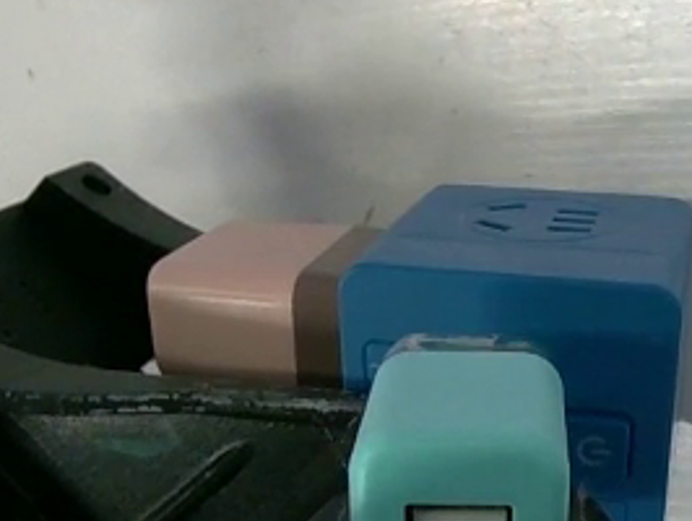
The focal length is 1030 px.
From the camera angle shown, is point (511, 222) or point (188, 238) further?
point (188, 238)

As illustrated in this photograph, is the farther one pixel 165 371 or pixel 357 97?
pixel 357 97

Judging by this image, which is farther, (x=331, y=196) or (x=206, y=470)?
(x=331, y=196)

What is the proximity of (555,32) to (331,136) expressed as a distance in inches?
2.93

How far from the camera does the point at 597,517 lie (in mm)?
125

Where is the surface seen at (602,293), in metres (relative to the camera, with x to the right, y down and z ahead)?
(0.041, 0.005, 0.162)

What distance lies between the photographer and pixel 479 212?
0.666 feet

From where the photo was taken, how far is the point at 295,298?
0.194 m

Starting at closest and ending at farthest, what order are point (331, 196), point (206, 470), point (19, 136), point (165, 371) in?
point (206, 470), point (165, 371), point (331, 196), point (19, 136)

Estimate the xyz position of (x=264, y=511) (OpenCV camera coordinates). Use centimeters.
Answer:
(-1.5, 4.5, 18.3)

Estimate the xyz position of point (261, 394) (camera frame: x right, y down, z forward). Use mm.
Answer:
(-14, 23, 179)

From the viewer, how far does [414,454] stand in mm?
117

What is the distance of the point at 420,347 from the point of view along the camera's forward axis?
0.150 metres

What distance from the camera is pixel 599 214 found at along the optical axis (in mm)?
200

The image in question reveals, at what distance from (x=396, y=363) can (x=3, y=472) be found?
0.095 meters

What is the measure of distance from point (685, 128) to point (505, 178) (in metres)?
0.049

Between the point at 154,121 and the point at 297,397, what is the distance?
7.07 inches

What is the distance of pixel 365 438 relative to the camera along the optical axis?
0.402 feet

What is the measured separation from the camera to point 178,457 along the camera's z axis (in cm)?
18.5

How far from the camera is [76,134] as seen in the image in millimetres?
364

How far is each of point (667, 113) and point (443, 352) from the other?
4.37 inches

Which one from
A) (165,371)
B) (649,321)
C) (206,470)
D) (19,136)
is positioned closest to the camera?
(649,321)

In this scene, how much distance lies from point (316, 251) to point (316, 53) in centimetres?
9.6
